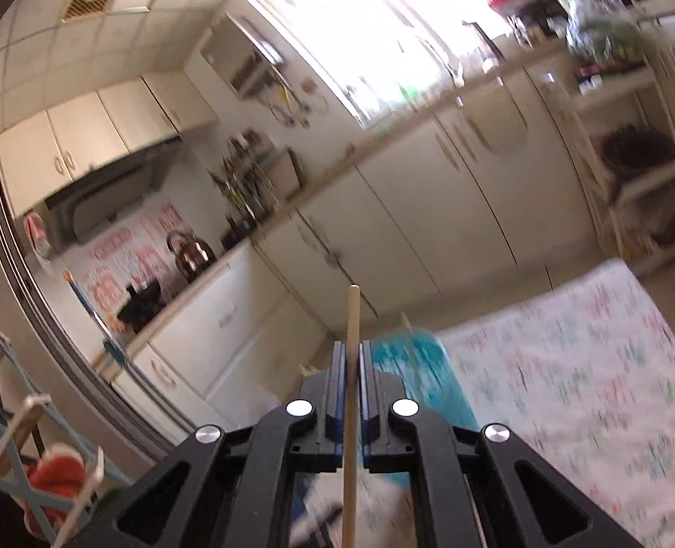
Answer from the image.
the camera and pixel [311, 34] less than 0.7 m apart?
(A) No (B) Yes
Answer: (A)
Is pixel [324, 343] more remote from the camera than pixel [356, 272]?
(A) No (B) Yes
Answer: (B)
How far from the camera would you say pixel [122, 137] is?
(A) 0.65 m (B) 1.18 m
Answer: (B)
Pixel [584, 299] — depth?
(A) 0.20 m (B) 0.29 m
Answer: (B)
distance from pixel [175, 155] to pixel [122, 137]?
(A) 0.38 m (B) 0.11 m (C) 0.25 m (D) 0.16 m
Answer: (A)
